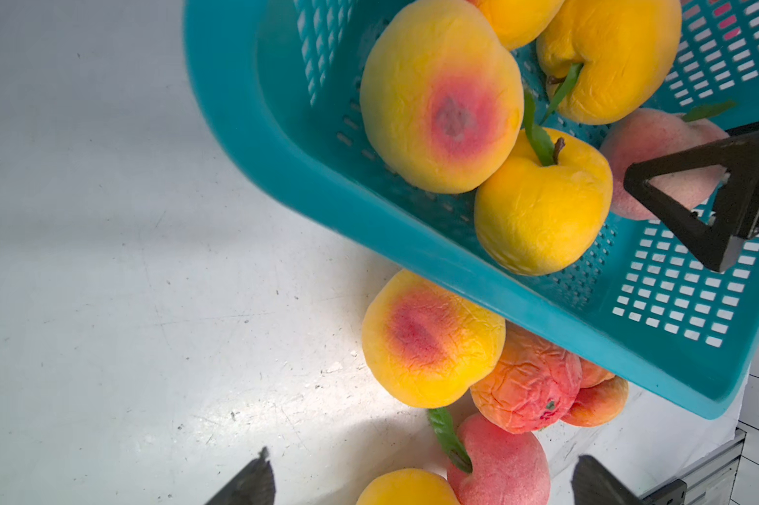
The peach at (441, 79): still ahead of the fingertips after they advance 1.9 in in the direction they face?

yes

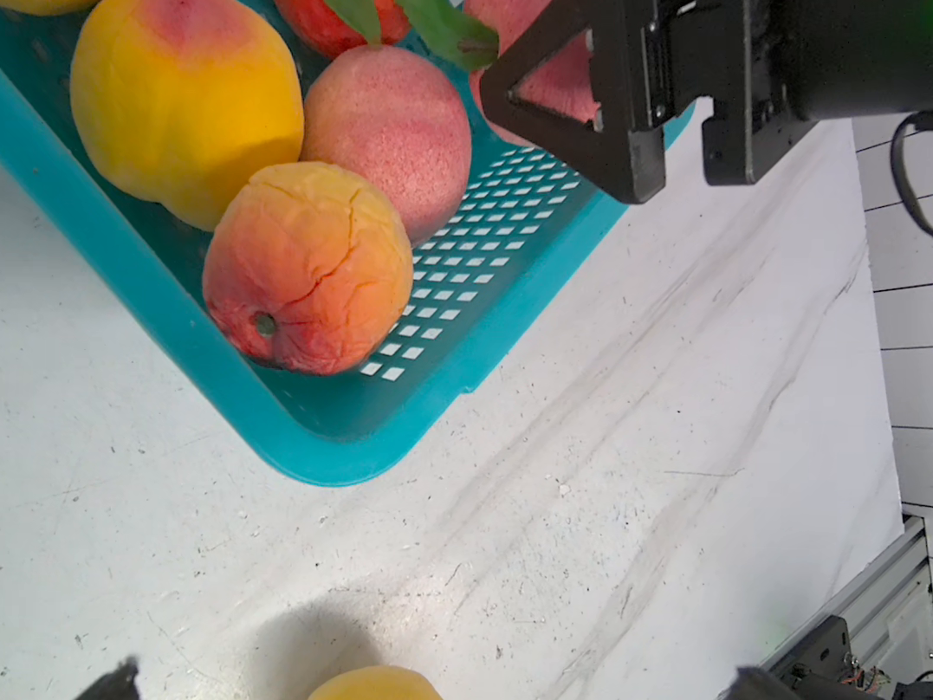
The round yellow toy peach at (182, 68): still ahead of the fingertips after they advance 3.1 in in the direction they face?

yes

